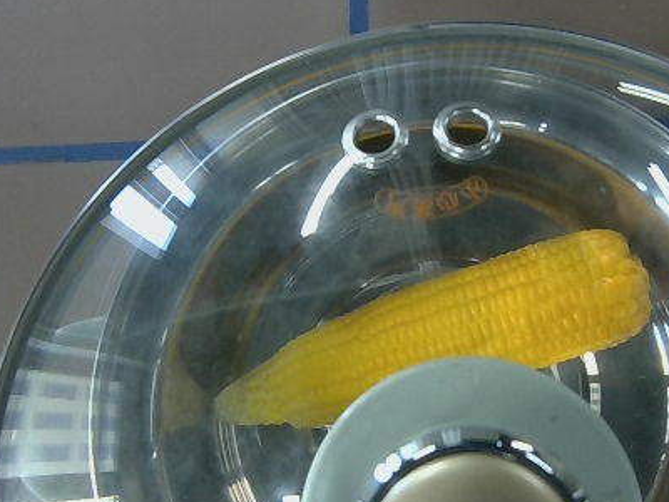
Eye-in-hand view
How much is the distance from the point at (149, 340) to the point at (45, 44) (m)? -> 0.274m.
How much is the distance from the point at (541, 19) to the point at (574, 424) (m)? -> 0.294m.
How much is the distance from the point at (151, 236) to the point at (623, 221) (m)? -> 0.140m.
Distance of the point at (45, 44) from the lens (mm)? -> 439mm.
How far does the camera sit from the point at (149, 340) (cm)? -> 22.7cm.
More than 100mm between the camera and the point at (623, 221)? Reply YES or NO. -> YES.
